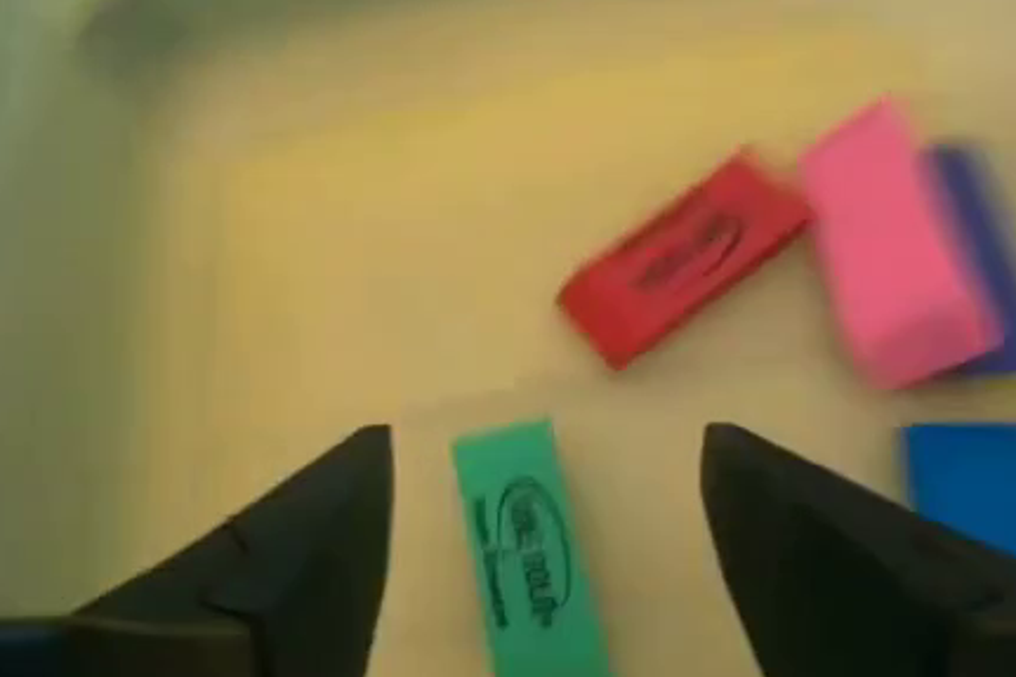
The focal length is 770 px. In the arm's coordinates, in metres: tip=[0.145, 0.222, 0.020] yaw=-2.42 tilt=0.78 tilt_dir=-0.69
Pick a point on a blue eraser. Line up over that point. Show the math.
Blue eraser: at (986, 496)
Where the gripper would land: (565, 502)
Error right in the picture ≈ 0.069 m
Error up in the picture ≈ -0.002 m
Picture right, in the arm's axes = (cos(yaw), sin(yaw)) = (cos(-2.42), sin(-2.42)) = (-0.751, -0.661)
Picture up, in the arm's axes = (-sin(yaw), cos(yaw)) = (0.661, -0.751)
Move = error right × picture right + error up × picture up = 0.069 × (-0.751, -0.661) + (-0.002) × (0.661, -0.751) = (-0.053, -0.044) m
New position = tip + move = (0.145, 0.222) + (-0.053, -0.044) = (0.092, 0.178) m
Length of the move = √((-0.053)² + (-0.044)²) = 0.069 m
Lined up to begin with (within 0.02 m)? 0.069 ≥ 0.02, so no
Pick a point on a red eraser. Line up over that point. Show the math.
Red eraser: at (687, 260)
Where the gripper would land: (565, 502)
Error right in the picture ≈ 0.026 m
Error up in the picture ≈ 0.046 m
Picture right, in the arm's axes = (cos(yaw), sin(yaw)) = (cos(-2.42), sin(-2.42)) = (-0.751, -0.661)
Picture up, in the arm's axes = (-sin(yaw), cos(yaw)) = (0.661, -0.751)
Move = error right × picture right + error up × picture up = 0.026 × (-0.751, -0.661) + 0.046 × (0.661, -0.751) = (0.011, -0.052) m
New position = tip + move = (0.145, 0.222) + (0.011, -0.052) = (0.156, 0.170) m
Length of the move = √(0.011² + (-0.052)²) = 0.053 m
Lined up to begin with (within 0.02 m)? 0.053 ≥ 0.02, so no
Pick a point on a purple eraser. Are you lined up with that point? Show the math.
Purple eraser: at (988, 255)
Where the gripper would land: (565, 502)
Error right in the picture ≈ 0.078 m
Error up in the picture ≈ 0.040 m
Picture right, in the arm's axes = (cos(yaw), sin(yaw)) = (cos(-2.42), sin(-2.42)) = (-0.751, -0.661)
Picture up, in the arm's axes = (-sin(yaw), cos(yaw)) = (0.661, -0.751)
Move = error right × picture right + error up × picture up = 0.078 × (-0.751, -0.661) + 0.040 × (0.661, -0.751) = (-0.032, -0.082) m
New position = tip + move = (0.145, 0.222) + (-0.032, -0.082) = (0.113, 0.140) m
Length of the move = √((-0.032)² + (-0.082)²) = 0.088 m
Lined up (within 0.02 m)? 0.088 ≥ 0.02, so no
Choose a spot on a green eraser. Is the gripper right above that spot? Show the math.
Green eraser: at (531, 567)
Where the gripper would land: (565, 502)
Error right in the picture ≈ -0.007 m
Error up in the picture ≈ -0.011 m
Picture right, in the arm's axes = (cos(yaw), sin(yaw)) = (cos(-2.42), sin(-2.42)) = (-0.751, -0.661)
Picture up, in the arm's axes = (-sin(yaw), cos(yaw)) = (0.661, -0.751)
Move = error right × picture right + error up × picture up = -0.007 × (-0.751, -0.661) + (-0.011) × (0.661, -0.751) = (-0.002, 0.013) m
New position = tip + move = (0.145, 0.222) + (-0.002, 0.013) = (0.143, 0.235) m
Length of the move = √((-0.002)² + 0.013²) = 0.013 m
Lined up (within 0.02 m)? 0.013 < 0.02, so yes
